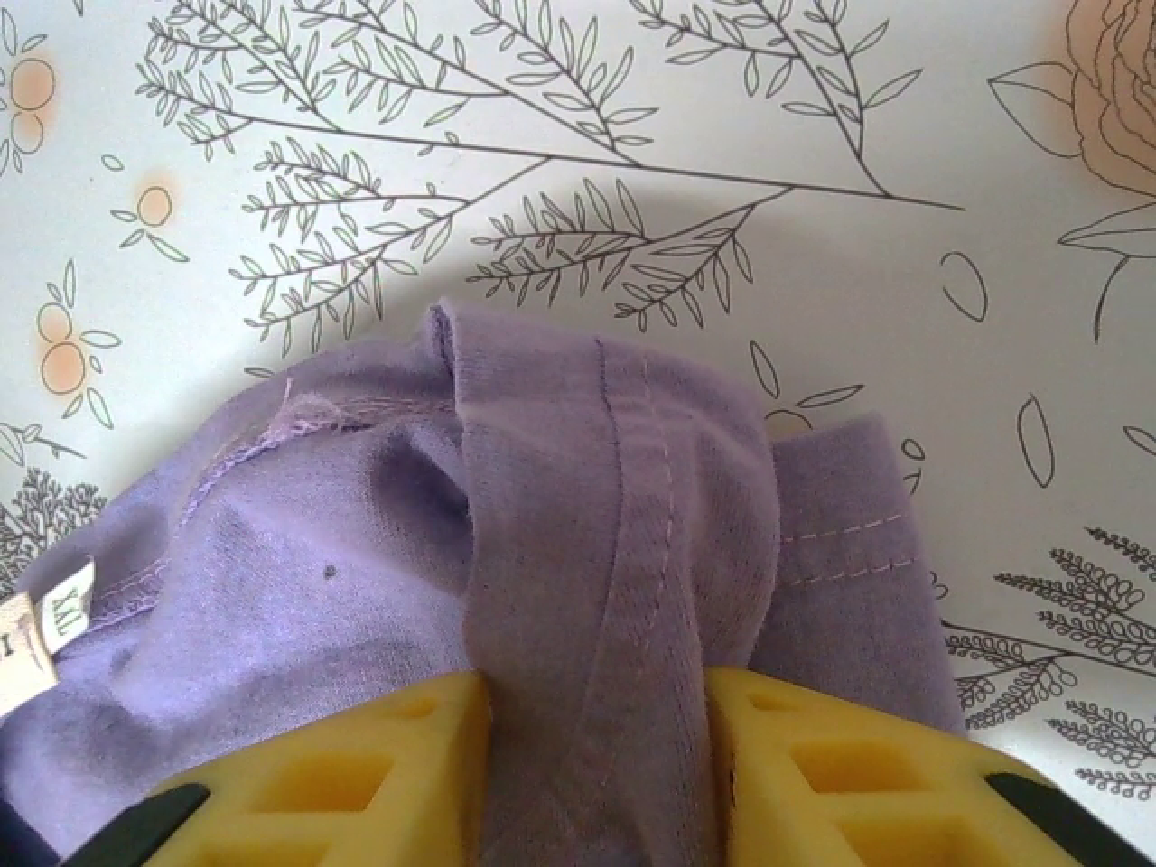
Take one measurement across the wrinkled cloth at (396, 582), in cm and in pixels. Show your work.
Actual span ≈ 14.6 cm
Opposite edges: (26, 573), (931, 597)
Apparent span = √((931 - 26)² + (597 - 573)²) = 905 px
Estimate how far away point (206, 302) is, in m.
0.140
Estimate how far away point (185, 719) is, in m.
0.110
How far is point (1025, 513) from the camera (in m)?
0.101
